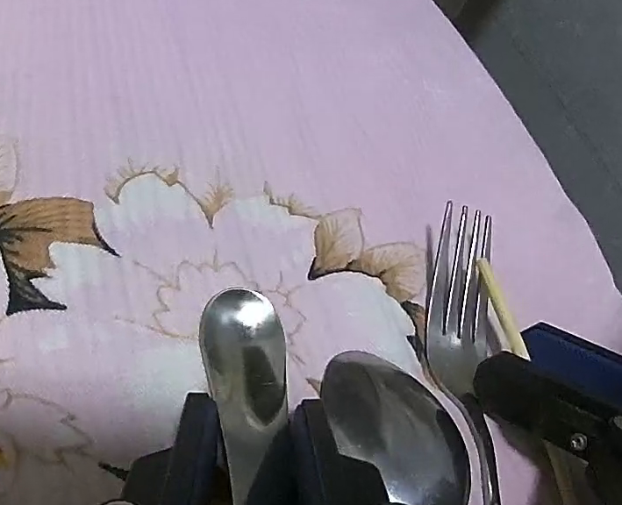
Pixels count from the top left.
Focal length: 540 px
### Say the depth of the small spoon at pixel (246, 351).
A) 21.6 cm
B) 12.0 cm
B

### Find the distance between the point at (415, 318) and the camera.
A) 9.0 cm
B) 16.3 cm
B

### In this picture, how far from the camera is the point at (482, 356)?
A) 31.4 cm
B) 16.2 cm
B

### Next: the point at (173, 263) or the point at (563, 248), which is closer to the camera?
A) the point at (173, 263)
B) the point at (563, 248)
A

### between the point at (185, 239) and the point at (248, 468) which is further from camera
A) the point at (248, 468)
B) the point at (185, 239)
B

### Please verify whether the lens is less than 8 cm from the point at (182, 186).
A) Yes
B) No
B

